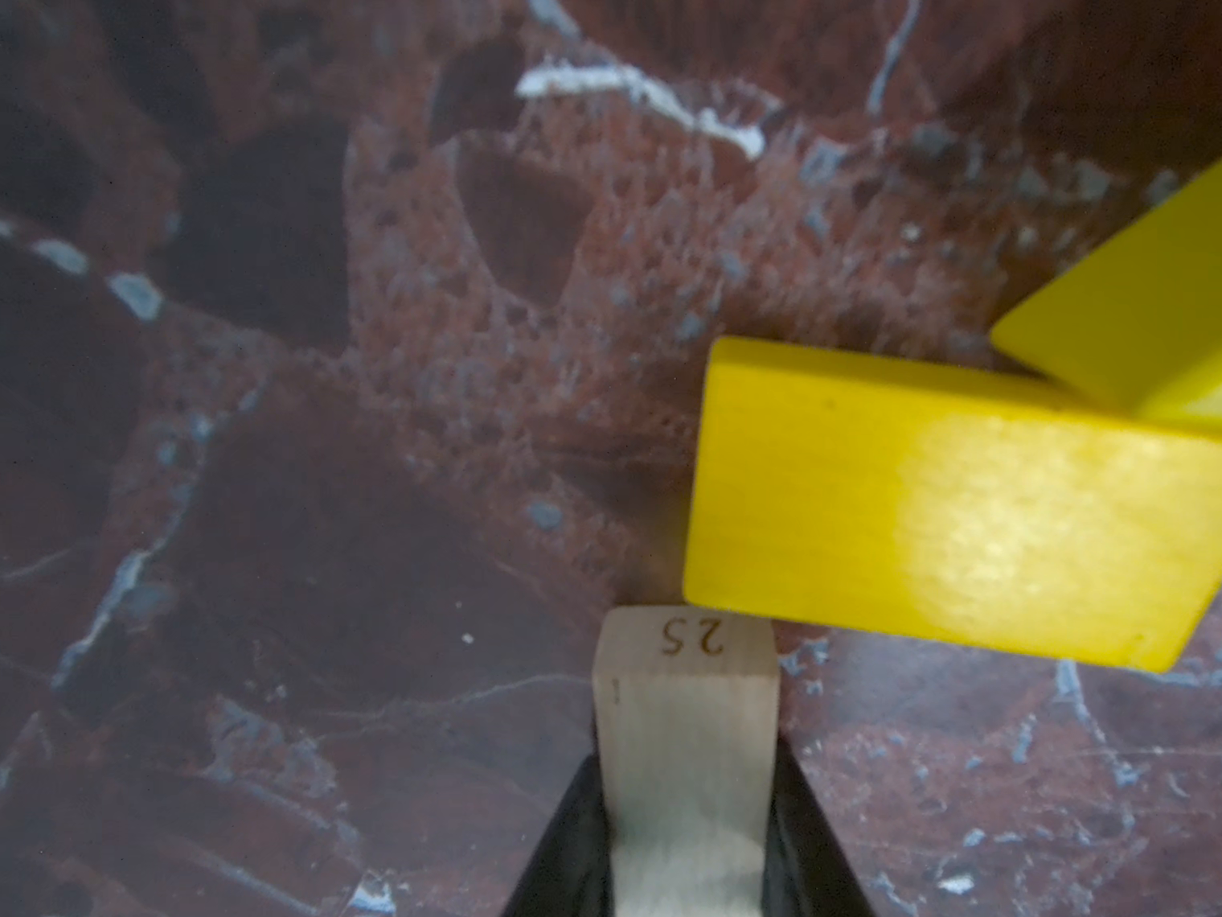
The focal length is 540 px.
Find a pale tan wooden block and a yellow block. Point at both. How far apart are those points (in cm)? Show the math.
Pale tan wooden block: pixel (686, 671), depth ~ 7.2 cm
Yellow block: pixel (916, 500), depth ~ 5.9 cm
Gap in the image plane ~ 3.3 cm
Depth gap = 7.2 - 5.9 = 1.3 cm
Total distance = sqrt(gap in the image plane**2 + depth gap**2) = sqrt(3.3**2 + 1.3**2) = 3.5 cm
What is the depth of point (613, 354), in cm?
6.9
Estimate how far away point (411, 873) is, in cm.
11.6
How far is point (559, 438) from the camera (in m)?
0.074
